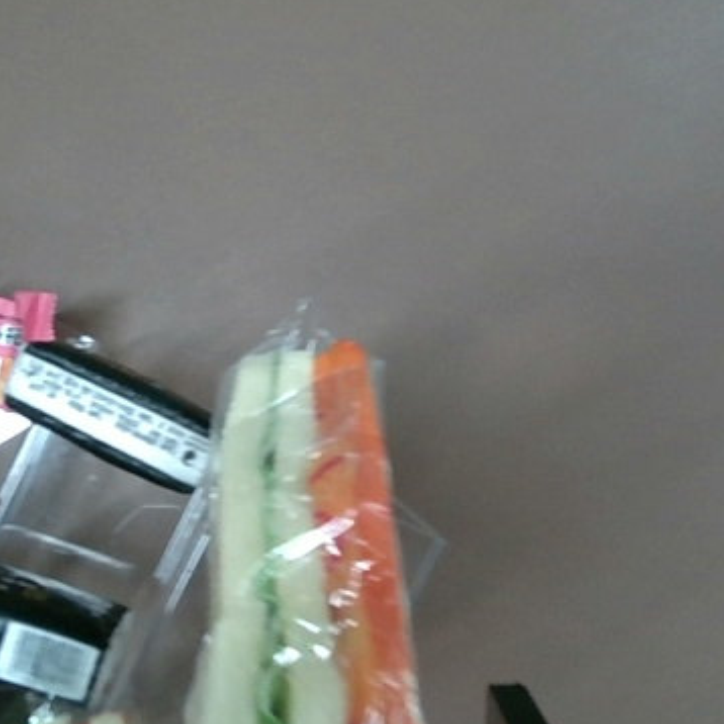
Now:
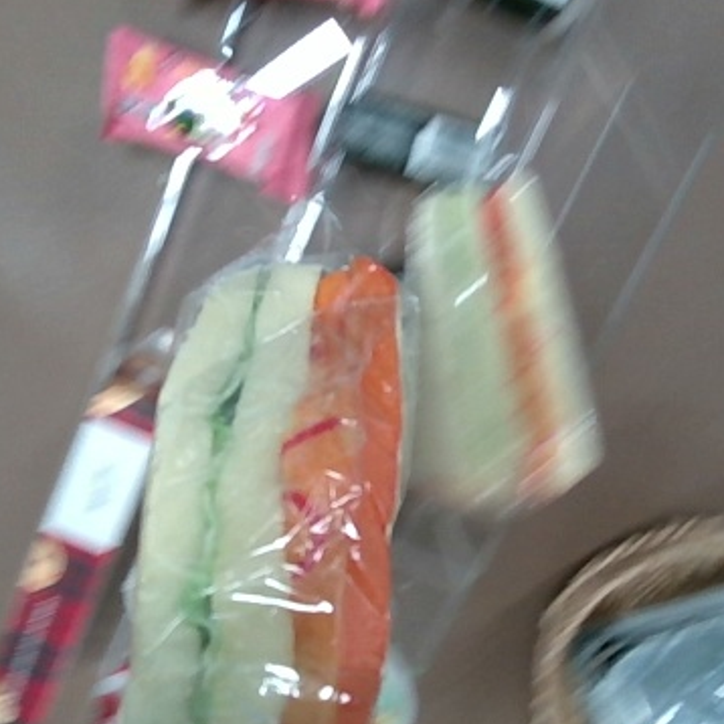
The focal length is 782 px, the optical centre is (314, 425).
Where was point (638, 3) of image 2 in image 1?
hidden
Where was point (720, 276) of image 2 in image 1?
[485, 706]
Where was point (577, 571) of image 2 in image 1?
out of view
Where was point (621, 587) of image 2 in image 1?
out of view
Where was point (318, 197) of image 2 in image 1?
out of view
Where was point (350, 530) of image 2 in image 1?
moved
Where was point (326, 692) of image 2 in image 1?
moved
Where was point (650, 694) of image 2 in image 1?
out of view
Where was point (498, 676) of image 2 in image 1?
out of view
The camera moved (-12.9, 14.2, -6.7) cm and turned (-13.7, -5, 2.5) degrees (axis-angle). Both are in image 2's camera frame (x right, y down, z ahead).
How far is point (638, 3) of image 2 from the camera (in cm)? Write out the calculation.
Match in image 1: hidden, so can't triangulate
Estimated depth ≈ 46.1 cm
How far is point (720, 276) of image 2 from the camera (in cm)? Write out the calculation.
Match in image 1: (485, 706)
Lens distortion: small
Corrected for the turn = (485, 706) rotated by (13.7, 5, -2.5) degrees = (555, 503)
Parallax in y = 503 - 276 = 227 px
Pixels from centre = 503 - 425 = 78 px
Depth = (focal length · move down - pixels from centre · move ahead) / parallax = (782 · 14.2 - 78 · (-6.7)) / 227 = (11104.4 - (-522.6)) / 227 = 11627 / 227 = 51.2 cm
